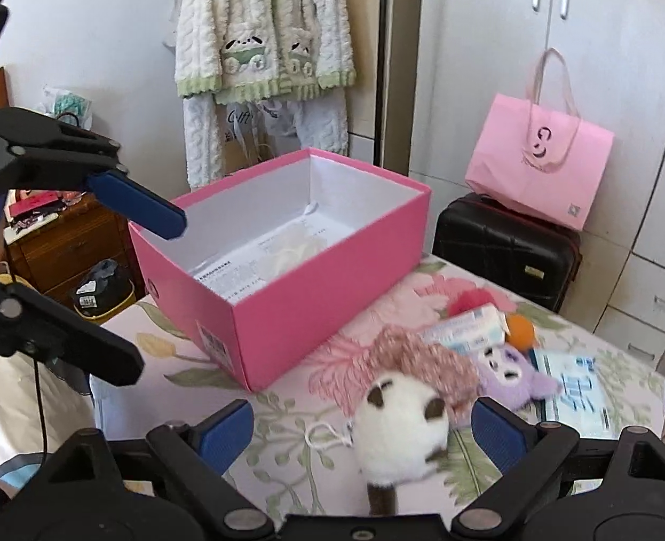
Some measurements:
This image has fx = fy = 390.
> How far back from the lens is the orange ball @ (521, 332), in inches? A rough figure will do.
14in
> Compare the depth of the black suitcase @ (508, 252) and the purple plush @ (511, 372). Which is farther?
the black suitcase
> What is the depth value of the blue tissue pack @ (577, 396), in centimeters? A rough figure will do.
31cm
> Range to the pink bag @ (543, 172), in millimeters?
805mm
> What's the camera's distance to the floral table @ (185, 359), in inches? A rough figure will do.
15in
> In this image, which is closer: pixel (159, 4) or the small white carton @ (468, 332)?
the small white carton @ (468, 332)
